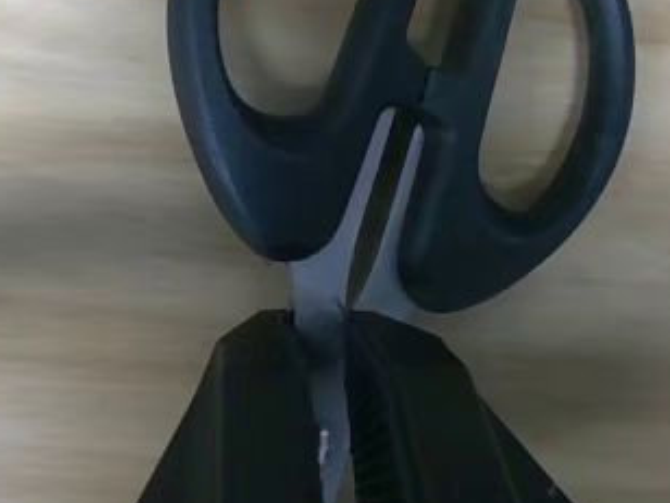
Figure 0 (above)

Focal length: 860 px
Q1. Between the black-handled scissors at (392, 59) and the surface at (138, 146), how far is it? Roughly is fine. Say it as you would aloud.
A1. three centimetres

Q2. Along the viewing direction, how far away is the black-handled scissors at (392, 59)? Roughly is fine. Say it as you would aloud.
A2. nine centimetres

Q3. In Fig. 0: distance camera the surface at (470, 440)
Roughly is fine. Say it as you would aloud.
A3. seven centimetres

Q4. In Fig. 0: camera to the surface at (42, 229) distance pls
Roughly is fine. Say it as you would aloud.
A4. nine centimetres

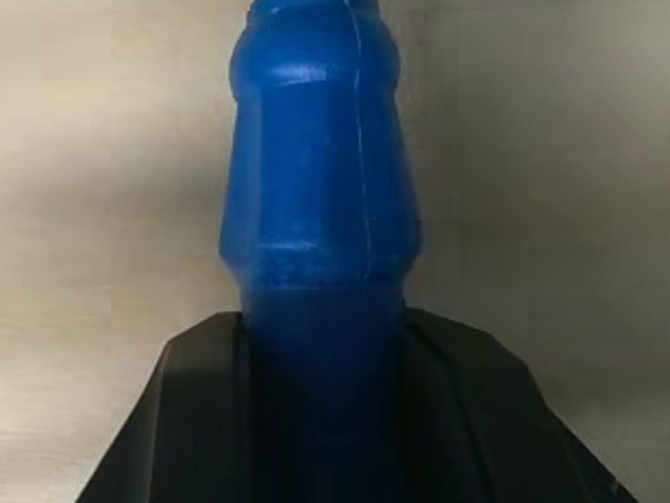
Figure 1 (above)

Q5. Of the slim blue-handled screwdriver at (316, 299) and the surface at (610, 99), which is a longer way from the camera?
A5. the surface at (610, 99)

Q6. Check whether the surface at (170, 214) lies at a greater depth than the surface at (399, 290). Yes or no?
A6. yes

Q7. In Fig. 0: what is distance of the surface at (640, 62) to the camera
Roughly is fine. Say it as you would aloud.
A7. twelve centimetres

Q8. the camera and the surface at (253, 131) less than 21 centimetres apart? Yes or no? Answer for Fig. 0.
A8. yes

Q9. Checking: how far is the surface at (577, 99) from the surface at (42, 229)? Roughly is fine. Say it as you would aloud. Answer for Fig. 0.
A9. seven centimetres

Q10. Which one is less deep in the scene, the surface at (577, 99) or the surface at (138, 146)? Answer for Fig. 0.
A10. the surface at (138, 146)

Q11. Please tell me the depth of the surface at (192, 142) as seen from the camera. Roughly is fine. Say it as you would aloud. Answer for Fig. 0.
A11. nine centimetres

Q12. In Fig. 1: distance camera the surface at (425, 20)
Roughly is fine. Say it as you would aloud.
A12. eleven centimetres

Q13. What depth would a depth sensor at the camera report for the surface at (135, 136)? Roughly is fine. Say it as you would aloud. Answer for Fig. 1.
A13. eleven centimetres

